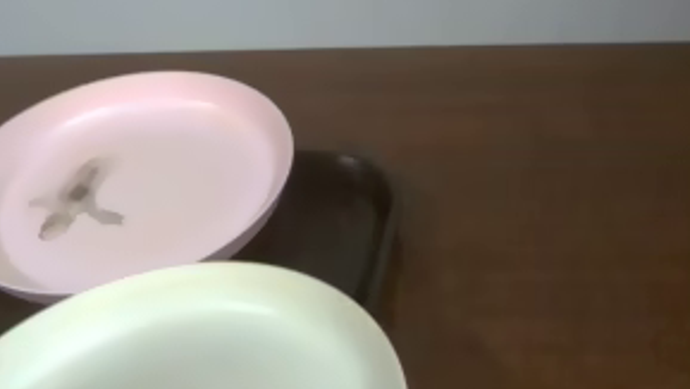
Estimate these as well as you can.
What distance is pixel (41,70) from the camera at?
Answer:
61.2 cm
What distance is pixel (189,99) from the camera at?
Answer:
48.5 cm
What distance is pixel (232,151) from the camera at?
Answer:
45.5 cm
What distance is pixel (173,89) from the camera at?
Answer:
48.7 cm
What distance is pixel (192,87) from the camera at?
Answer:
48.4 cm
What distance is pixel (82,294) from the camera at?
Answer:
34.0 cm
